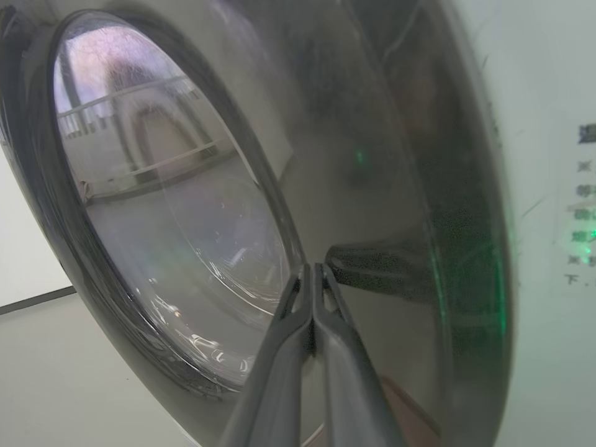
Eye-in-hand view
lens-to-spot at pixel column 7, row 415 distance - 80 centimetres
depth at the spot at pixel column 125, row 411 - 73 centimetres
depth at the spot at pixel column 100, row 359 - 91 centimetres
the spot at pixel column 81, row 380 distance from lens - 86 centimetres
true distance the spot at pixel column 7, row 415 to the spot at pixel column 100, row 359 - 26 centimetres
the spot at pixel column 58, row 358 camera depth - 97 centimetres
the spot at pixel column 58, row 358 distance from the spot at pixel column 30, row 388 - 11 centimetres
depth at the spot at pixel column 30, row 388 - 87 centimetres
